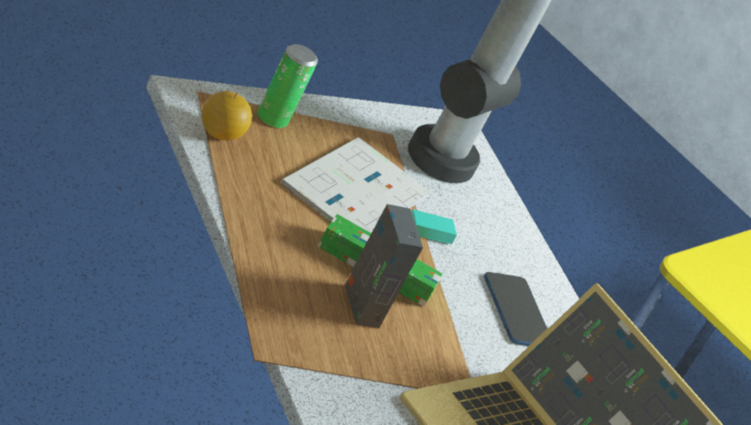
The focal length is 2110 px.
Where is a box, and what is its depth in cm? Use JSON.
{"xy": [383, 266], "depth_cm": 298.4}
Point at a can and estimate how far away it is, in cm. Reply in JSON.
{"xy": [287, 86], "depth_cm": 329.5}
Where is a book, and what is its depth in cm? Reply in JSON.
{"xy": [354, 184], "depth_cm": 329.7}
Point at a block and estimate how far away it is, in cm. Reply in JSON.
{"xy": [435, 227], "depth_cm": 327.1}
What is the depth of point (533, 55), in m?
5.909
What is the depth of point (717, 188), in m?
5.744
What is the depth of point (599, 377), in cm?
300.5
